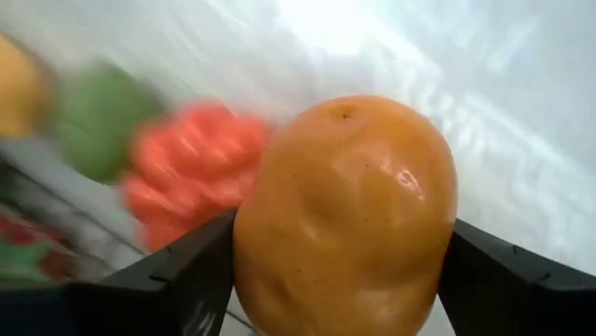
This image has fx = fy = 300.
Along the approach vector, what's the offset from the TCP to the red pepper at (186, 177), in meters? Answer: That'd be 0.03 m.
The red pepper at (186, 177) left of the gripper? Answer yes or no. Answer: Yes
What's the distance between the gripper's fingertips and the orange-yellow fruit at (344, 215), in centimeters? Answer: About 4 cm straight-line.
